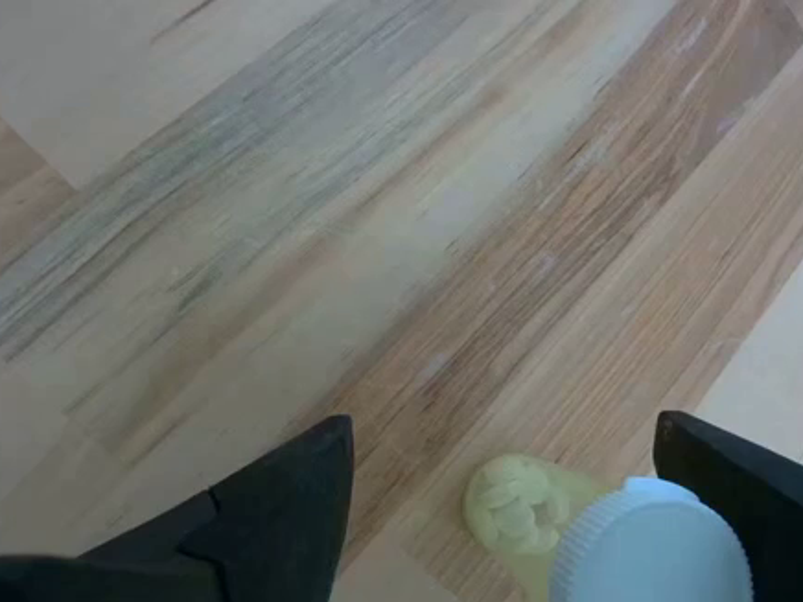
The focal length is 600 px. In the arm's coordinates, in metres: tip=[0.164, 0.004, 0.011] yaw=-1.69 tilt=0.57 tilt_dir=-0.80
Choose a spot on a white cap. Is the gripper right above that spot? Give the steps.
White cap: at (651, 573)
Going straight down, the gripper lands at: (455, 432)
Error right in the picture ≈ -0.005 m, ignoring height (the point only appears right of the landing spot because of the viewpoint)
Error up in the picture ≈ -0.012 m
Picture right, in the arm's axes = (cos(yaw), sin(yaw)) = (cos(-1.69), sin(-1.69)) = (-0.119, -0.993)
Picture up, in the arm's axes = (-sin(yaw), cos(yaw)) = (0.993, -0.119)
Move = error right × picture right + error up × picture up = -0.005 × (-0.119, -0.993) + (-0.012) × (0.993, -0.119) = (-0.011, 0.006) m
New position = tip + move = (0.164, 0.004) + (-0.011, 0.006) = (0.153, 0.010) m
Length of the move = √((-0.011)² + 0.006²) = 0.013 m
Lined up (within 0.02 m)? 0.013 < 0.02, so yes
